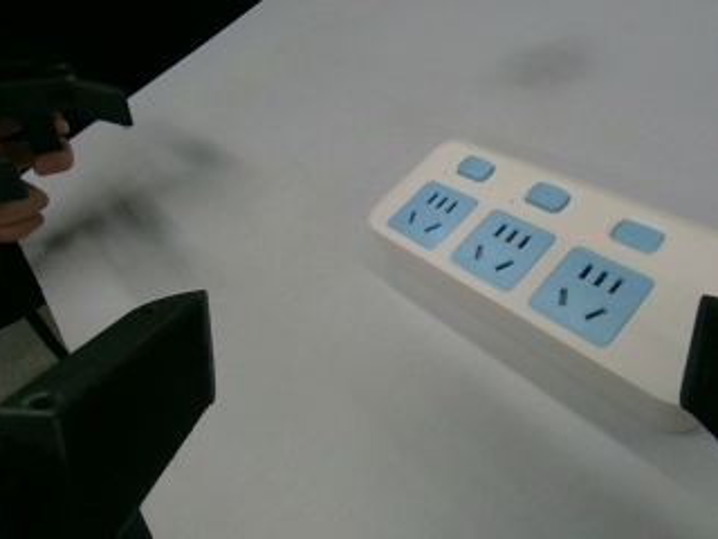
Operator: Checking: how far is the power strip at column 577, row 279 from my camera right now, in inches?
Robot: 7.1 inches
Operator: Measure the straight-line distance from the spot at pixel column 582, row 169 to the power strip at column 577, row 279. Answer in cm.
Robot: 9.4 centimetres
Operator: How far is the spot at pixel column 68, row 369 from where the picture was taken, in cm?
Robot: 6.9 centimetres
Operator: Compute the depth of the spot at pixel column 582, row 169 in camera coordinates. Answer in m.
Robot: 0.248 metres
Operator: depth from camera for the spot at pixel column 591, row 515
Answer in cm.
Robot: 16.0 centimetres
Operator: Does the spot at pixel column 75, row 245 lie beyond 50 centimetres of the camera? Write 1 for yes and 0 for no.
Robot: 0
